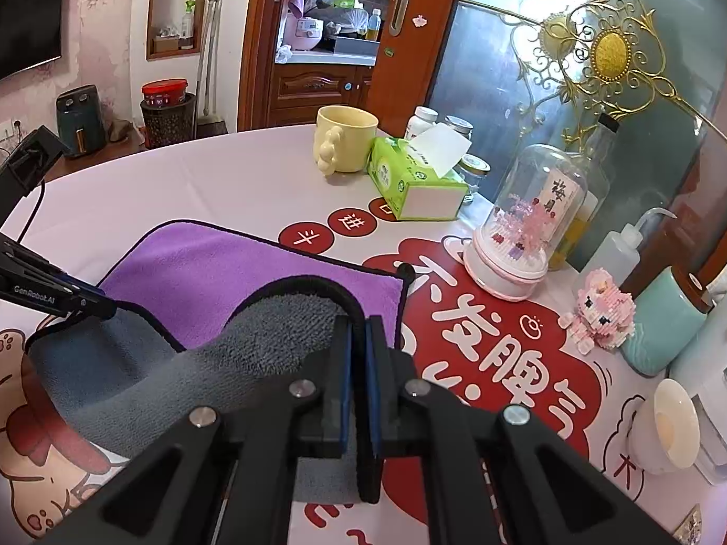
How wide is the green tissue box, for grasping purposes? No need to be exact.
Approx. 82 millimetres.
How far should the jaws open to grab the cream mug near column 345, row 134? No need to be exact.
Approx. 84 millimetres.
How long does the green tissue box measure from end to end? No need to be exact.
Approx. 150 millimetres.
